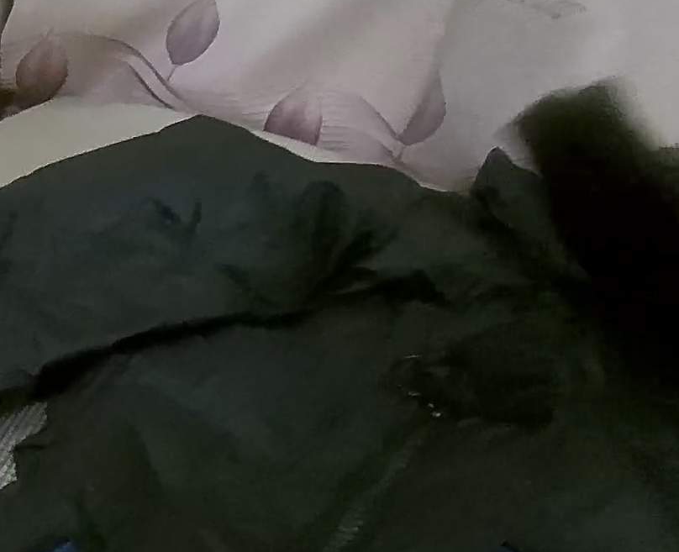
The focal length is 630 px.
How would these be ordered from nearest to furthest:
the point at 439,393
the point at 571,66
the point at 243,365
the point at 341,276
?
the point at 243,365
the point at 439,393
the point at 341,276
the point at 571,66

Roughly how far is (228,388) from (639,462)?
0.221 metres

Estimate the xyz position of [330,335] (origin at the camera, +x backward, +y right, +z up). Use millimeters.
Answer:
(-289, -4, -28)

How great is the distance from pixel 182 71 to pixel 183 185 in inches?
14.79

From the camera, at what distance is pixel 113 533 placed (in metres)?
0.160

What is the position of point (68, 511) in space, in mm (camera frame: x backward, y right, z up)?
(-154, -76, -64)

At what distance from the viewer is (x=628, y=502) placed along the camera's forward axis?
0.265 meters

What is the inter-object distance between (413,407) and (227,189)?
0.140 metres

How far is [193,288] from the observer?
0.830 feet

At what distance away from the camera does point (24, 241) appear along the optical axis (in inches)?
10.47

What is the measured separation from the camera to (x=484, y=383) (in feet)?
0.939

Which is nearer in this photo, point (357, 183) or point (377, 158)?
point (357, 183)

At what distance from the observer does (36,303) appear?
0.227m

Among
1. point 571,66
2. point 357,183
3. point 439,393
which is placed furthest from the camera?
point 571,66

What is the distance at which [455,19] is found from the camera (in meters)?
0.561

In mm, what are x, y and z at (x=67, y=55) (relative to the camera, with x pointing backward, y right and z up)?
(-581, -273, 242)

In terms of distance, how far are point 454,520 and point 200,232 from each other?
0.543 feet

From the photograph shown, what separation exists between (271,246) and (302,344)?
50 mm

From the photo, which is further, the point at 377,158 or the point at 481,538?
the point at 377,158

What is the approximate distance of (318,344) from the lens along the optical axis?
0.280m

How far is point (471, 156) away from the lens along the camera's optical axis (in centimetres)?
62.4

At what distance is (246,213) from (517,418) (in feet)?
0.528
